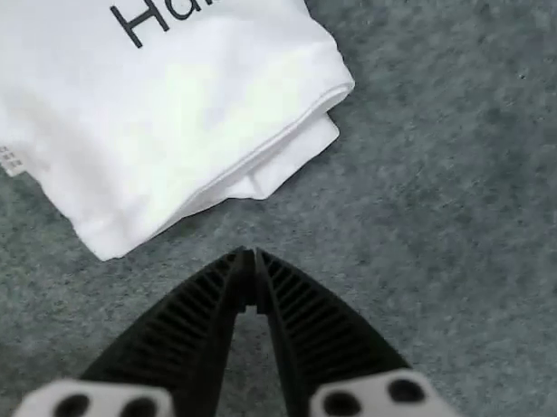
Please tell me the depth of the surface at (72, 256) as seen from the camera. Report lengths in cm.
22.7 cm, roughly.
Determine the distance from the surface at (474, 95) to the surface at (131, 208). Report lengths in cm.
About 19.1 cm apart.
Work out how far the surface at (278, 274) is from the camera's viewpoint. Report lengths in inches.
The camera is 4.7 in from the surface at (278, 274).
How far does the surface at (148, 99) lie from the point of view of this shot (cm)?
I'd estimate 19.9 cm.
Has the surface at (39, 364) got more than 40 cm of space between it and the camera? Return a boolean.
False
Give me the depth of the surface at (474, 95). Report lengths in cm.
22.3 cm.
